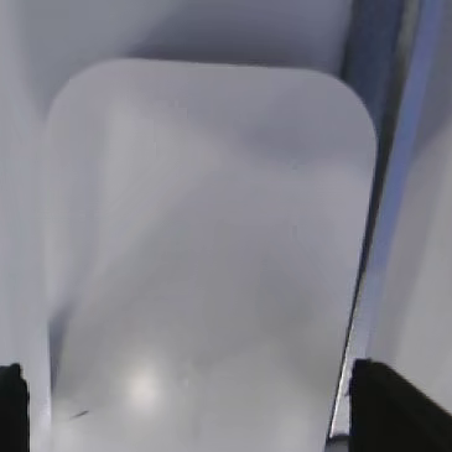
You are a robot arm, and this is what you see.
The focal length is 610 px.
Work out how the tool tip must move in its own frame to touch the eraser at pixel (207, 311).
5 millimeters right; 16 millimeters up; 8 millimeters forward
